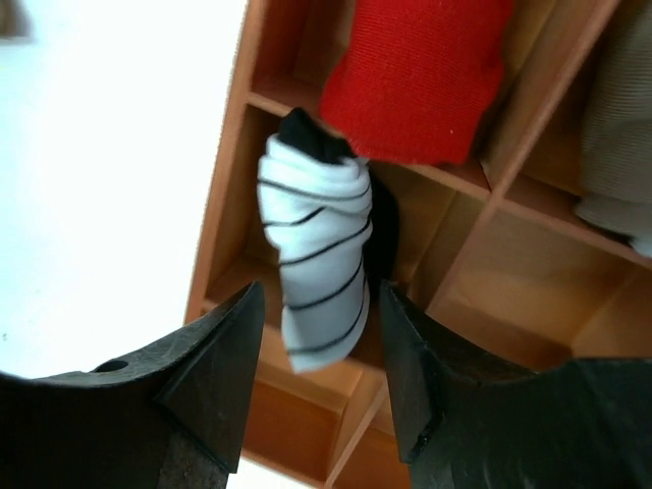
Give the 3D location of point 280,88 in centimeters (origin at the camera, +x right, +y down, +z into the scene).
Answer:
(-1.8, -5.3, 13.7)

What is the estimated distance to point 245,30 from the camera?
11.4 cm

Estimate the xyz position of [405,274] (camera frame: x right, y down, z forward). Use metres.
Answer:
(0.034, 0.015, 0.188)

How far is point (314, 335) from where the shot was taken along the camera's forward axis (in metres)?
0.146

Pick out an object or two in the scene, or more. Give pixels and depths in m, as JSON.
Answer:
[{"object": "rolled striped sock", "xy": [318, 256], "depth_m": 0.140}, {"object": "red sock", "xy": [418, 71], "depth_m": 0.102}, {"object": "rigid wooden tray", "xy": [229, 173], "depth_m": 0.135}]

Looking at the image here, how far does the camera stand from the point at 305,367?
15.0 cm

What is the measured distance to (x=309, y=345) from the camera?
147 millimetres

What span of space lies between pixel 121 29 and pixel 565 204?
0.190 metres

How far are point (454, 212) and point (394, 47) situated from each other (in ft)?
0.243

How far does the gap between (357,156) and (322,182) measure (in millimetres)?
14

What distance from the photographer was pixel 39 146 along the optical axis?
0.203 metres

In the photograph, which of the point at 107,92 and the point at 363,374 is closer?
the point at 107,92

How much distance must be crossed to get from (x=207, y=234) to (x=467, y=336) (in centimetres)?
13.3

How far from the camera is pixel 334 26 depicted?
0.147 metres

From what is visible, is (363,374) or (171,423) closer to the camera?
(171,423)

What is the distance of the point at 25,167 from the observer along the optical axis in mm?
211

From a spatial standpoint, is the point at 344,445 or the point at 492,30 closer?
the point at 492,30

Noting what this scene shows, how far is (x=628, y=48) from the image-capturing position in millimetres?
113
